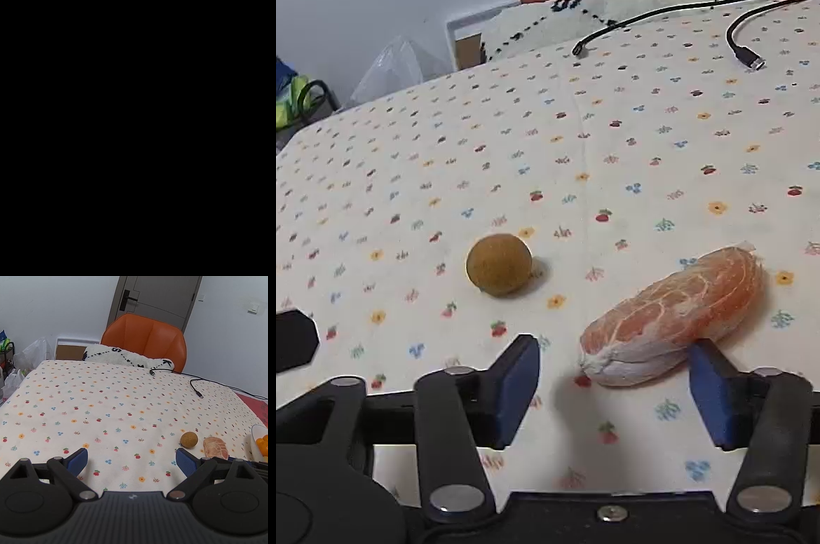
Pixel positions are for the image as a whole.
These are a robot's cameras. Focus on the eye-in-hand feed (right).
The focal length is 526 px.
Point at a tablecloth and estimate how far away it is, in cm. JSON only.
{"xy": [528, 152], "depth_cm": 30.8}
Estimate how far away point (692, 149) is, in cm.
26.8
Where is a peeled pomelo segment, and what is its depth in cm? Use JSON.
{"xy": [679, 314], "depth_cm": 15.0}
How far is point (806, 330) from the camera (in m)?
0.170
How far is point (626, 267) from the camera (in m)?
0.214
